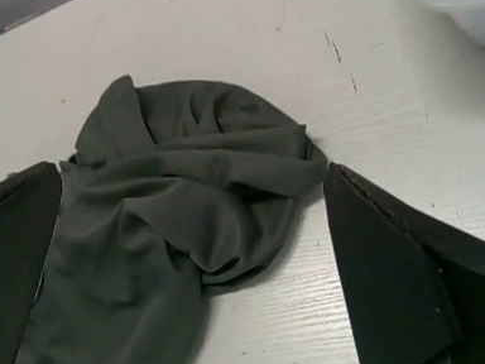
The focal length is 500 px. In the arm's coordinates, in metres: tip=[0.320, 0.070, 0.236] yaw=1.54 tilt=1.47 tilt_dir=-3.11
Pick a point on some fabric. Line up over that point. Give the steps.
Fabric: at (188, 176)
Going straight down, the gripper lands at: (374, 312)
Offset right in the image ≈ -0.113 m
Offset up in the image ≈ 0.102 m
Image right, in the arm's axes = (cos(yaw), sin(yaw)) = (cos(1.54), sin(1.54)) = (0.031, 1.000)
Image up, in the arm's axes = (-sin(yaw), cos(yaw)) = (-1.000, 0.031)
Move = offset right · image right + offset up · image up = -0.113 · (0.031, 1.000) + 0.102 · (-1.000, 0.031) = (-0.106, -0.110) m
Goal = tip + move = (0.320, 0.070) + (-0.106, -0.110) = (0.214, -0.040) m
Length of the move = √((-0.106)² + (-0.110)²) = 0.153 m
Lined up already (within 0.02 m)? 0.153 ≥ 0.02, so no
